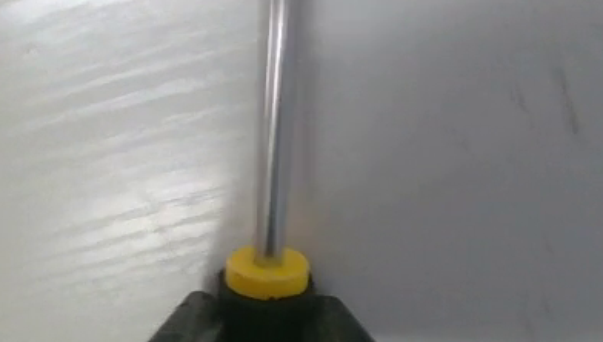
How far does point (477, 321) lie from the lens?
14.8 cm

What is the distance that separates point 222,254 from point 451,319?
0.05m

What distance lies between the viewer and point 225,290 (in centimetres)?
13.3

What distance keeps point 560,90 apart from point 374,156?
0.04m

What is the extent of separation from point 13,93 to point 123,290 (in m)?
0.05

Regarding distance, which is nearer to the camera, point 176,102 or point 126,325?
point 176,102

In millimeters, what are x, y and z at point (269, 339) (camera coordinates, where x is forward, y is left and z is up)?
(130, 6, -34)

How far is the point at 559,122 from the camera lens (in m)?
0.13

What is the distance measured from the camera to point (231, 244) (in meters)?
0.15

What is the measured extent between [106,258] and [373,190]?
63 mm

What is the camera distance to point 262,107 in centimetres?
13.3

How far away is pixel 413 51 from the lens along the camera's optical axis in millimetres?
129

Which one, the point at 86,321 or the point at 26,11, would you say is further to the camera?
the point at 86,321

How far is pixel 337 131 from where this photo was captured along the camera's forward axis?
0.445 ft

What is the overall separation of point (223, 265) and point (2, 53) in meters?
0.06

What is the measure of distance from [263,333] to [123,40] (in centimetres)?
6.4

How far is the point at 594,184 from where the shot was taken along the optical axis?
0.443 feet

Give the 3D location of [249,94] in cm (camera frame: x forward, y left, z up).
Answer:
(13.5, 1.0, 1.5)

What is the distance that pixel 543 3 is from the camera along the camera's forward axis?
12.4 cm

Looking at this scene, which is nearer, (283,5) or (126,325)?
(283,5)

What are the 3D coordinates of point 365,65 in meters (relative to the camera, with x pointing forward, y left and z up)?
(0.131, -0.012, 0.020)
